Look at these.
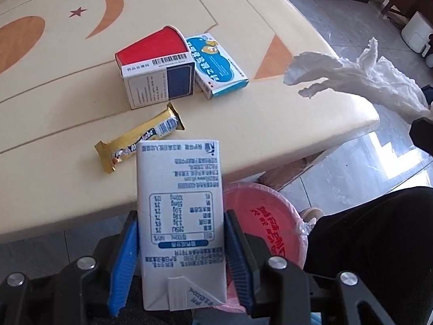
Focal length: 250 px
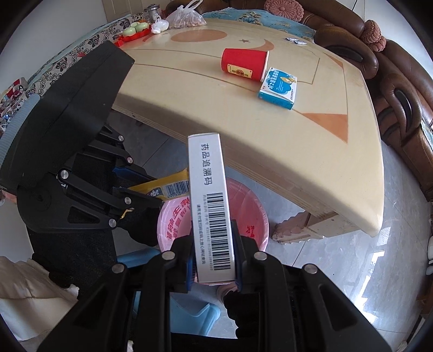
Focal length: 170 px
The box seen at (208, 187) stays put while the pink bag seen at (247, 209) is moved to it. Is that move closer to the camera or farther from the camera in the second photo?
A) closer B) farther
A)
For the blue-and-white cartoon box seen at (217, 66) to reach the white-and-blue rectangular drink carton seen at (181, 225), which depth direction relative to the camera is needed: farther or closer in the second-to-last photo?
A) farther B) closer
B)
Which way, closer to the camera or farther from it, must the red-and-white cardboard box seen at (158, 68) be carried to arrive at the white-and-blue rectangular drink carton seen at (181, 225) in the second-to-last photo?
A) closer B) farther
A)
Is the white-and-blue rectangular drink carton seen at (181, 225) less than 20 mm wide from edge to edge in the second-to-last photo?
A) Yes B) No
B)
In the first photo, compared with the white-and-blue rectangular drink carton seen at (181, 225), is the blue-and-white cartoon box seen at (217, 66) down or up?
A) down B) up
B)
